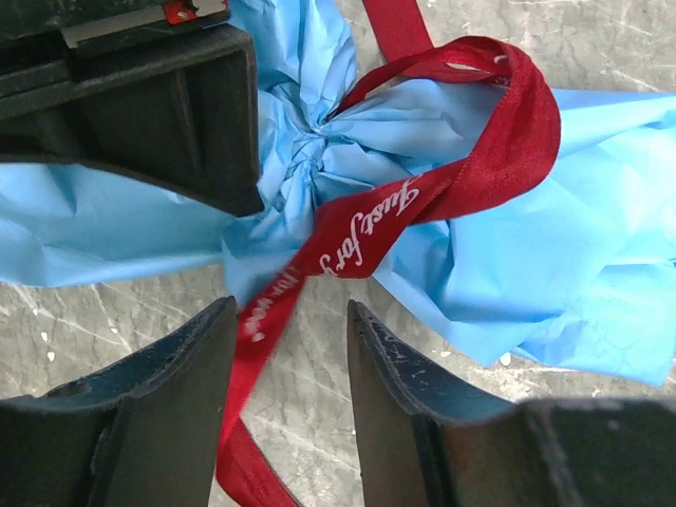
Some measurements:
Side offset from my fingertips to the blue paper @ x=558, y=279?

11.2 cm right.

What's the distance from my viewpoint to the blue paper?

19.4 cm.

